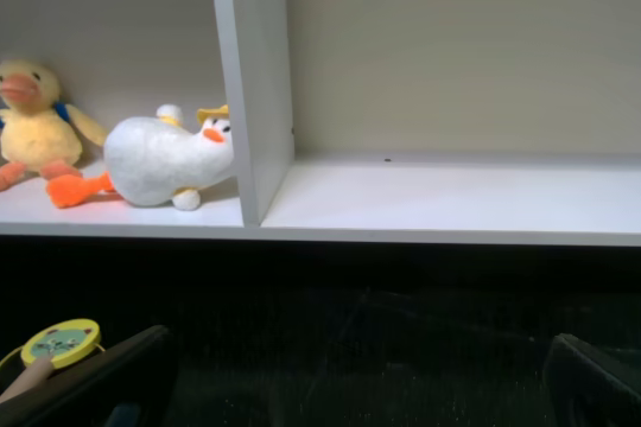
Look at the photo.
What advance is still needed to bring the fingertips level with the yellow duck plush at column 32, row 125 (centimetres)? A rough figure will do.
29 centimetres
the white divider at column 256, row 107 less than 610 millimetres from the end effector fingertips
Yep
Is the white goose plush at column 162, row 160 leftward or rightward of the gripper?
Left
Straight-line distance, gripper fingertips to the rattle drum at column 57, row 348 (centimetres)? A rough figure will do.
31 centimetres
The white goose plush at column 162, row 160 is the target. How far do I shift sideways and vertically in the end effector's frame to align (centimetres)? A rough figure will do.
17 centimetres to the left, 4 centimetres down
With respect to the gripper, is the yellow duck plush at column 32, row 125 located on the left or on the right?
Left
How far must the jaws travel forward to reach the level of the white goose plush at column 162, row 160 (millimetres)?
225 millimetres
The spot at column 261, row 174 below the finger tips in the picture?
Nope
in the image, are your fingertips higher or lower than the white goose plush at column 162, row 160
Lower
